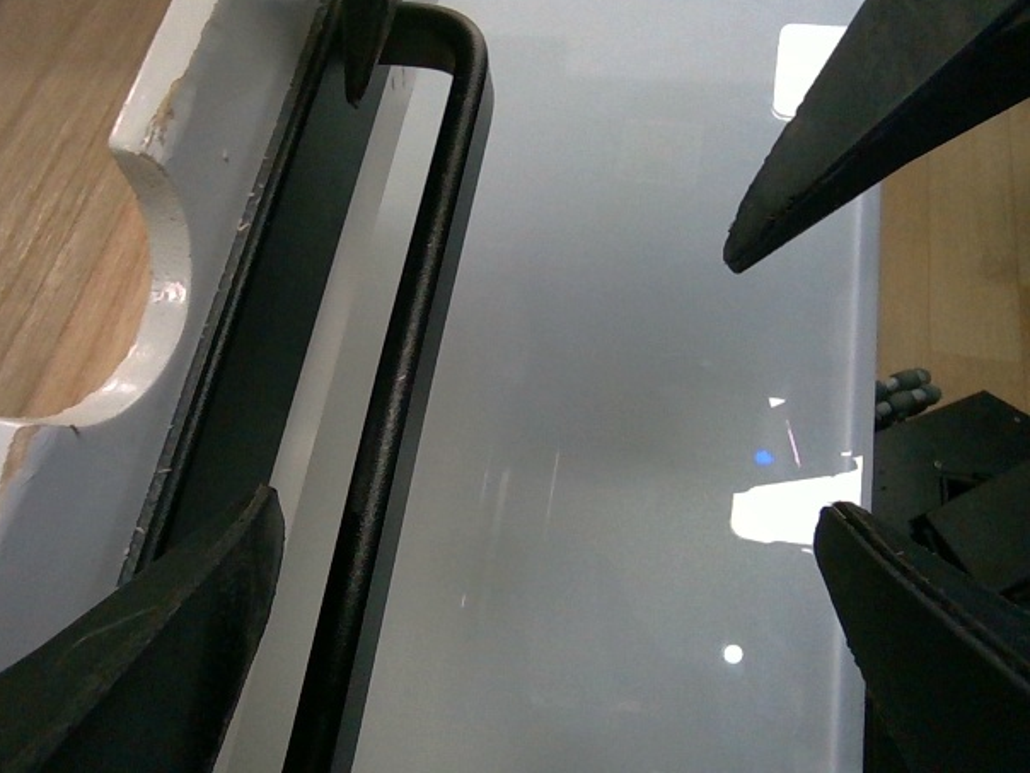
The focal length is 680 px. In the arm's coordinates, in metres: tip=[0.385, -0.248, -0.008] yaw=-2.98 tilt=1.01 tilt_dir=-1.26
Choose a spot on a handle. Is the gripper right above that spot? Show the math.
Handle: at (399, 415)
Going straight down, the gripper lands at: (603, 637)
Error right in the image ≈ -0.022 m
Error up in the image ≈ 0.016 m
Image right, in the arm's axes = (cos(yaw), sin(yaw)) = (cos(-2.98), sin(-2.98)) = (-0.987, -0.161)
Image up, in the arm's axes = (-sin(yaw), cos(yaw)) = (0.161, -0.987)
Move = error right × image right + error up × image up = -0.022 × (-0.987, -0.161) + 0.016 × (0.161, -0.987) = (0.024, -0.012) m
New position = tip + move = (0.385, -0.248) + (0.024, -0.012) = (0.409, -0.260) m
Length of the move = √(0.024² + (-0.012)²) = 0.027 m
Lined up (within 0.02 m)? 0.027 ≥ 0.02, so no
